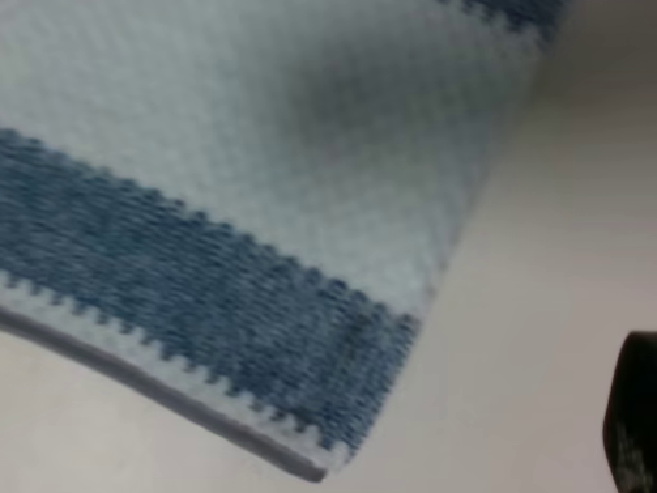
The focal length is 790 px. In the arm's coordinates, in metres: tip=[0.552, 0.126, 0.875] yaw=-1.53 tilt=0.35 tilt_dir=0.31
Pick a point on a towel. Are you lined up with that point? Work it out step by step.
Towel: pixel (184, 135)
Going straight down, the gripper lands at: (295, 279)
Error right in the image ~ -0.034 m
Error up in the image ~ 0.046 m
Image right, in the arm's axes = (cos(yaw), sin(yaw)) = (cos(-1.53), sin(-1.53)) = (0.041, -0.999)
Image up, in the arm's axes = (-sin(yaw), cos(yaw)) = (0.999, 0.041)
Move = error right * image right + error up * image up = -0.034 * (0.041, -0.999) + 0.046 * (0.999, 0.041) = (0.045, 0.036) m
Target = tip + move = (0.552, 0.126) + (0.045, 0.036) = (0.597, 0.162) m
Length of the move = sqrt(0.045**2 + 0.036**2) = 0.058 m
Lined up (within 0.02 m)? 0.058 >= 0.02, so no
